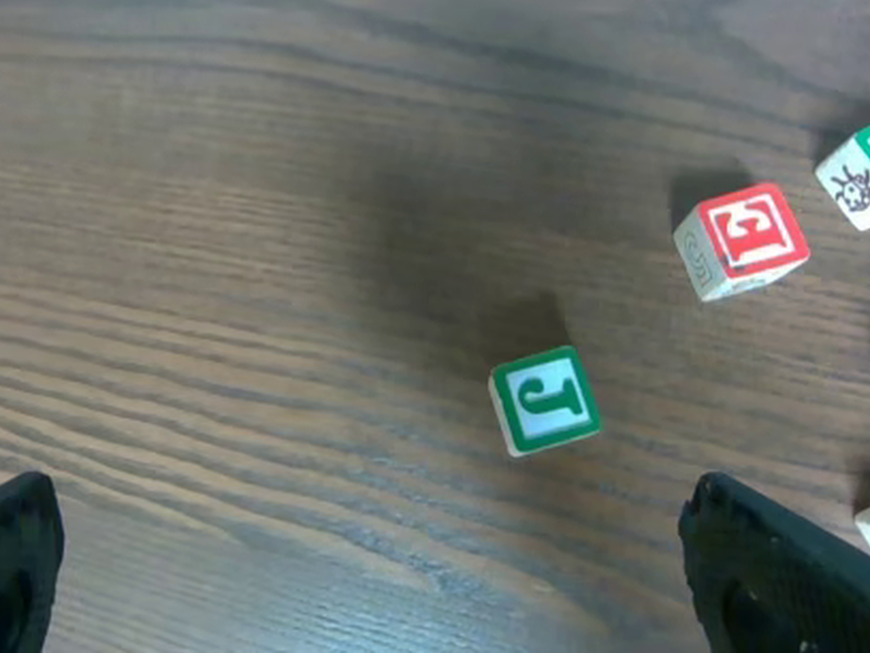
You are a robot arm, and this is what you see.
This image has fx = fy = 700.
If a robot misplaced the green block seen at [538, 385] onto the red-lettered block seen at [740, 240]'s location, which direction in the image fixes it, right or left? left
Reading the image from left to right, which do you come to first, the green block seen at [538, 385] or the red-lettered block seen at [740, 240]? the green block
